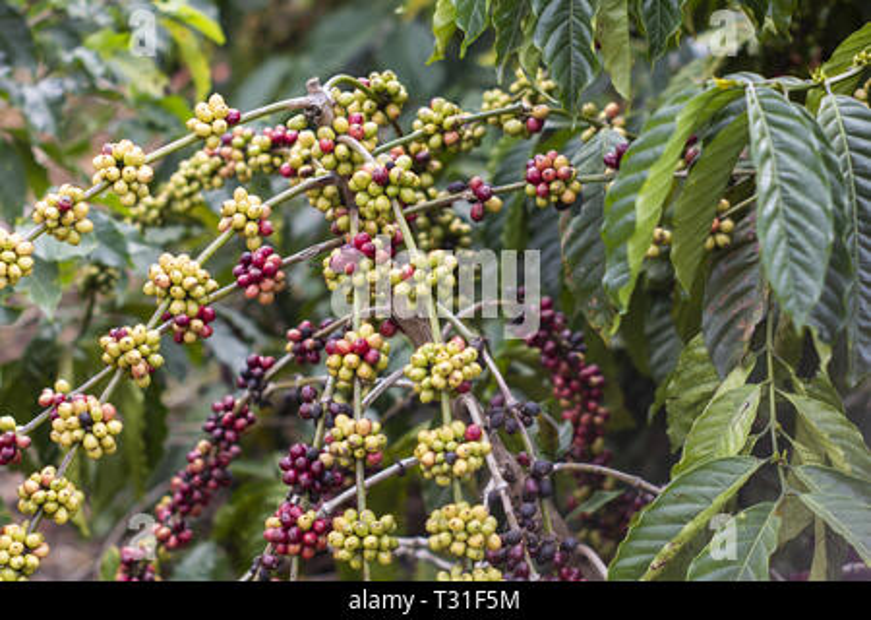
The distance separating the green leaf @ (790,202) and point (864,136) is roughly 0.17 m.
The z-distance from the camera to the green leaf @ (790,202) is 1.08 m.
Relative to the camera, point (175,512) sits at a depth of 1.47 m.
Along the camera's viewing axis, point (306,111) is 1.29 m out.
